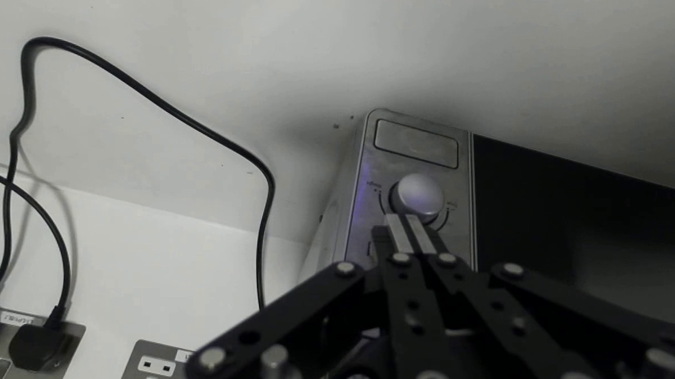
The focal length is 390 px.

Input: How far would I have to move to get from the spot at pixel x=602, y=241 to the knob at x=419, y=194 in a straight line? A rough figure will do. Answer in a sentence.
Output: The distance of the spot at pixel x=602, y=241 from the knob at x=419, y=194 is about 131 mm.
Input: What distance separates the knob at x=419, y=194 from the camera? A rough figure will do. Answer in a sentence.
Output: The knob at x=419, y=194 has a depth from the camera of 232 mm.
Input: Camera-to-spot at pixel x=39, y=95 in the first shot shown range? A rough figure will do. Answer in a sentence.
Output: The spot at pixel x=39, y=95 in the first shot shown is at a depth of 349 mm.
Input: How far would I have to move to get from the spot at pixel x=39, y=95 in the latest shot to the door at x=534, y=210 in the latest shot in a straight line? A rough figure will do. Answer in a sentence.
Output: Measured in 3D, the distance from the spot at pixel x=39, y=95 in the latest shot to the door at x=534, y=210 in the latest shot is 427 mm.
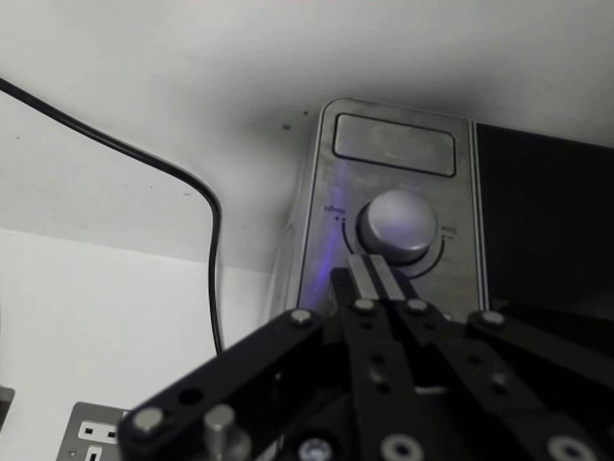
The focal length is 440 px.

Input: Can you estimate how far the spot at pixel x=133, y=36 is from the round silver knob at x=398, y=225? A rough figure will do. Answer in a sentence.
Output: The direct distance between the round silver knob at x=398, y=225 and the spot at pixel x=133, y=36 works out to 165 mm.
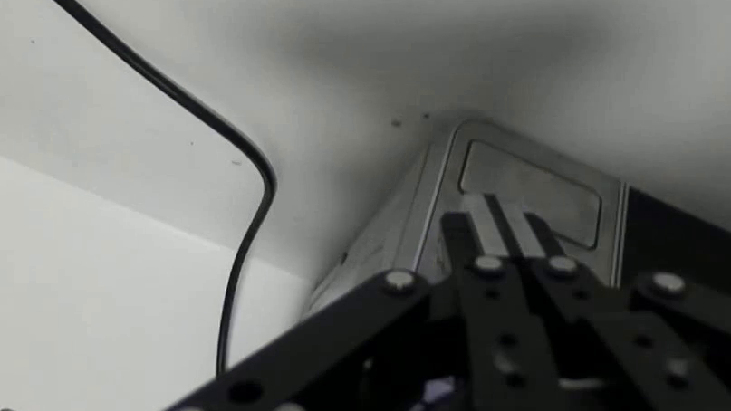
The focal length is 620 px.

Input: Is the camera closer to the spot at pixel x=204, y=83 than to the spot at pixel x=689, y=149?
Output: No
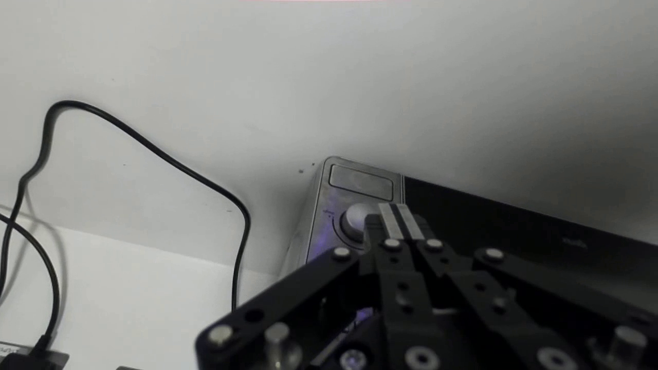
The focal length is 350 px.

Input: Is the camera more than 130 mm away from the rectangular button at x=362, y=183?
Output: Yes
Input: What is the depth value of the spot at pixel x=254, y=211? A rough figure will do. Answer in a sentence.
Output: Relative to the camera, the spot at pixel x=254, y=211 sits at a depth of 437 mm.
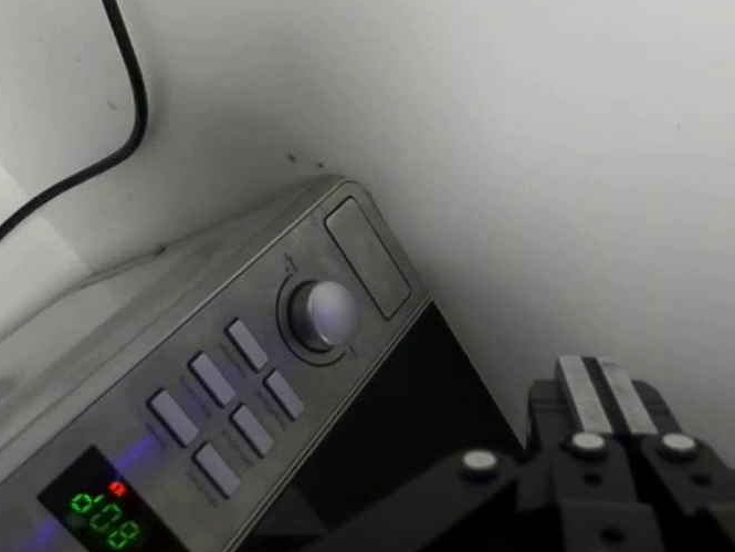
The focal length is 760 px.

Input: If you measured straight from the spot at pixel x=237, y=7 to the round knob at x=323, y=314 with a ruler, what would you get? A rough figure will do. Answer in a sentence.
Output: The real-world distance between the spot at pixel x=237, y=7 and the round knob at x=323, y=314 is approximately 159 mm.
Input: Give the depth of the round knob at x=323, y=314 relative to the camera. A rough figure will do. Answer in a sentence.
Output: The scene depth at the round knob at x=323, y=314 is 329 mm.
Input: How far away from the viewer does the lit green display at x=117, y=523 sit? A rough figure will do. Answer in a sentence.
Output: By my estimate, the lit green display at x=117, y=523 is 262 mm from the camera.
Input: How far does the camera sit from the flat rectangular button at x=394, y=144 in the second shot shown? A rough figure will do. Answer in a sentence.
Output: The flat rectangular button at x=394, y=144 in the second shot shown has a depth from the camera of 217 mm.
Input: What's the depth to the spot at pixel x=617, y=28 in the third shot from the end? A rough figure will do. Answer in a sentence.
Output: The distance between the camera and the spot at pixel x=617, y=28 in the third shot from the end comes out to 211 mm.
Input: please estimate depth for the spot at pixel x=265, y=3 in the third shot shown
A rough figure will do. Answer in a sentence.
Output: From the lens, the spot at pixel x=265, y=3 in the third shot shown is about 252 mm away.
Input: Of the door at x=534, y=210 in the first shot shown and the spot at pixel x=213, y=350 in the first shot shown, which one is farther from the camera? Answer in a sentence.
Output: Between the spot at pixel x=213, y=350 in the first shot shown and the door at x=534, y=210 in the first shot shown, the greater distance from the camera belongs to the door at x=534, y=210 in the first shot shown.
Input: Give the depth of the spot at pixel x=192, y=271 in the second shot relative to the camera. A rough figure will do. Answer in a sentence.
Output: The depth of the spot at pixel x=192, y=271 in the second shot is 492 mm.
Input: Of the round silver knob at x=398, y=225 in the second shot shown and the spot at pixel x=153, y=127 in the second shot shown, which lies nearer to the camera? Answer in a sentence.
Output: Weighing the round silver knob at x=398, y=225 in the second shot shown against the spot at pixel x=153, y=127 in the second shot shown for camera distance, the nearer is the round silver knob at x=398, y=225 in the second shot shown.
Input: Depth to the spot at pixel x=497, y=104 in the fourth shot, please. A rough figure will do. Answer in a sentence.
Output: Looking through the camera, the spot at pixel x=497, y=104 in the fourth shot is about 285 mm away.
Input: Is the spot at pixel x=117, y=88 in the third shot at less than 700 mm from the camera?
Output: Yes
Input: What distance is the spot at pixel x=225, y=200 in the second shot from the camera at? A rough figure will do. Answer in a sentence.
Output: Looking through the camera, the spot at pixel x=225, y=200 in the second shot is about 363 mm away.
